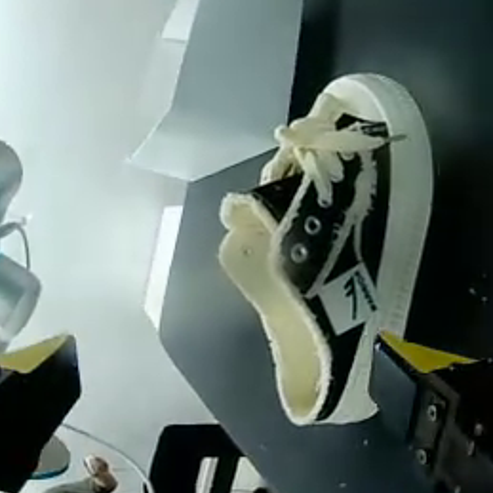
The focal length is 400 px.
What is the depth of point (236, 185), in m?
0.584
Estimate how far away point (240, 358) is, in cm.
44.6
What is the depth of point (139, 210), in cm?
162.7
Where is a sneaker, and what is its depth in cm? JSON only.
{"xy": [324, 242], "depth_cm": 22.8}
